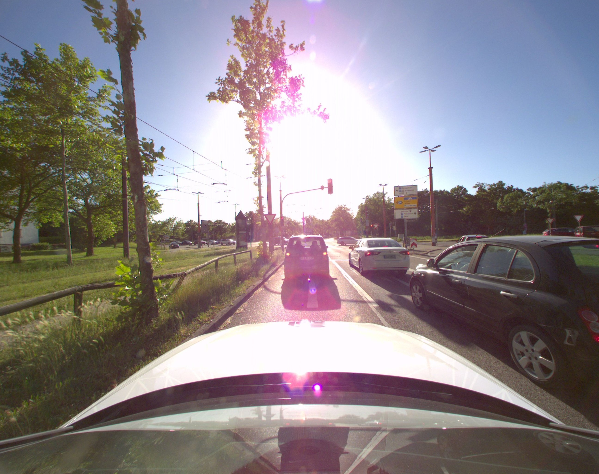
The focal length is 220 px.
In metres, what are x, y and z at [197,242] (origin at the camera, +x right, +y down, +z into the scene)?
(-24.35, 1.65, 51.36)

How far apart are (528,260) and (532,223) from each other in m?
76.2

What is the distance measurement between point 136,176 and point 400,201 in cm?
2237

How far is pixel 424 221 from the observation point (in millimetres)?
63808

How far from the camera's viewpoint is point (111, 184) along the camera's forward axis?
24100 mm

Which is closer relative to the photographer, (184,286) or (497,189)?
(184,286)

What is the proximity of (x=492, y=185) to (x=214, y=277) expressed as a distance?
80.2 meters

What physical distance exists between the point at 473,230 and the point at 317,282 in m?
68.7

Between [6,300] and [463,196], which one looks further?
[463,196]

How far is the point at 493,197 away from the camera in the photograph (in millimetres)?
60469

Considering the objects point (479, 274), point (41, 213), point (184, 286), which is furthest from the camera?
point (41, 213)

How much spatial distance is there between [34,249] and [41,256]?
11967 millimetres

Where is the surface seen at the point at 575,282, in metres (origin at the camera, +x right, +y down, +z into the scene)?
(2.55, 0.43, 2.11)

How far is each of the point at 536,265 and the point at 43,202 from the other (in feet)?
122

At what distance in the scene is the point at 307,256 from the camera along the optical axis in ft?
26.7

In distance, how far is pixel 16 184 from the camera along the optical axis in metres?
22.8

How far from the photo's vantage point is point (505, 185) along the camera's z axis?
2384 inches

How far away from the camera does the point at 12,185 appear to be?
23.2 m

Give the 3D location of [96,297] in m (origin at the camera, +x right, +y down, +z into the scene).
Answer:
(-5.21, 1.52, 5.62)

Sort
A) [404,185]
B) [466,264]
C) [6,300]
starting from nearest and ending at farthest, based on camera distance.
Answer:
[466,264] → [6,300] → [404,185]

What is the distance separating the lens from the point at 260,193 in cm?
1247

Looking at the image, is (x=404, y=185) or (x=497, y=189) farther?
(x=497, y=189)

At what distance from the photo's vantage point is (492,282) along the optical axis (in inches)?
113
